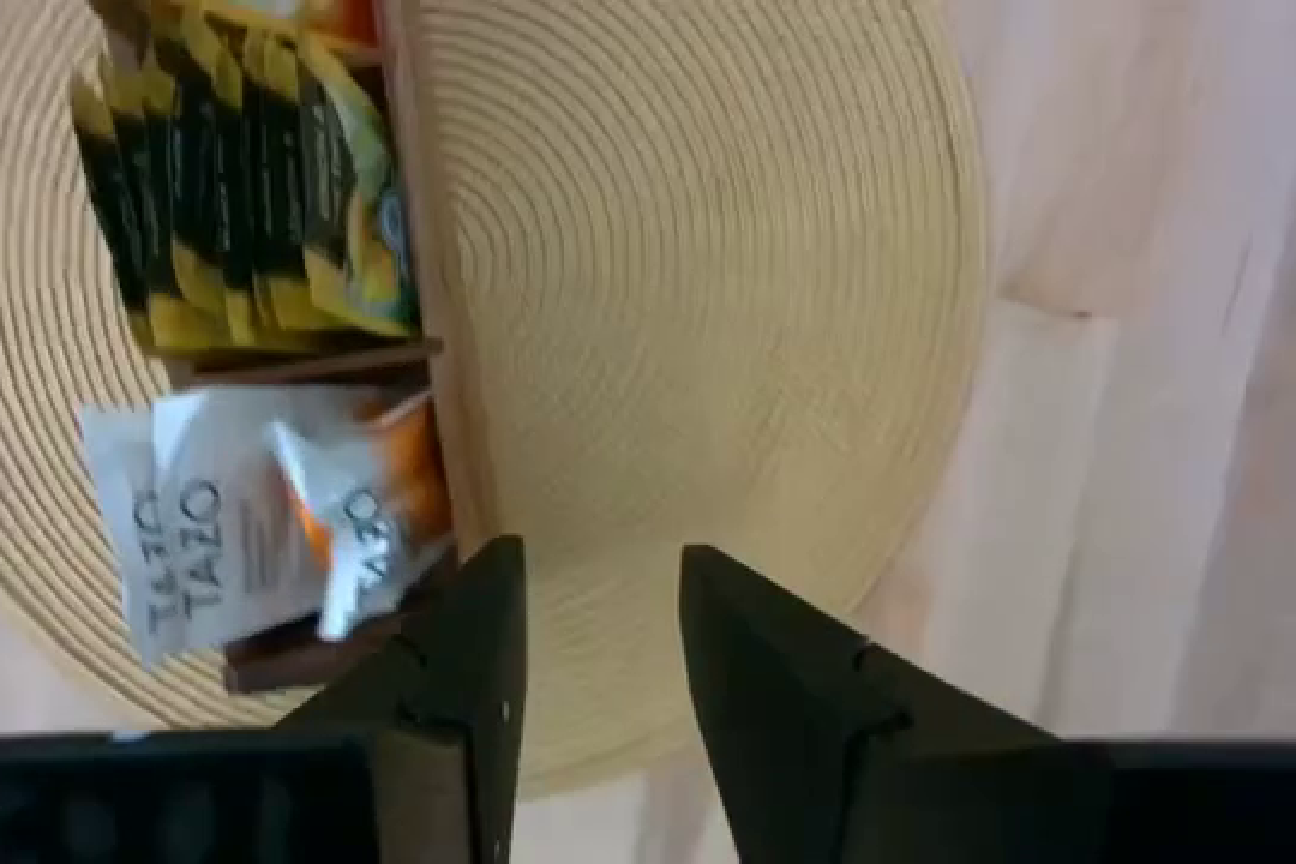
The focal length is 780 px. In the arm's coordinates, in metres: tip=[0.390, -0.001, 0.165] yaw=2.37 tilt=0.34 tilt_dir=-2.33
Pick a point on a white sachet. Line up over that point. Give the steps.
White sachet: pixel (212, 529)
Going straight down, the gripper lands at: (576, 495)
Gap right in the image ≈ -0.094 m
Gap up in the image ≈ -0.004 m
Image right, in the arm's axes = (cos(yaw), sin(yaw)) = (cos(2.37), sin(2.37)) = (-0.717, 0.697)
Image up, in the arm's axes = (-sin(yaw), cos(yaw)) = (-0.697, -0.717)
Move = gap right * image right + gap up * image up = -0.094 * (-0.717, 0.697) + (-0.004) * (-0.697, -0.717) = (0.070, -0.063) m
Target = tip + move = (0.390, -0.001) + (0.070, -0.063) = (0.460, -0.064) m
Length of the move = sqrt(0.070^2 + (-0.063)^2) = 0.094 m
Lined up before the move (within 0.02 m)? 0.094 >= 0.02, so no
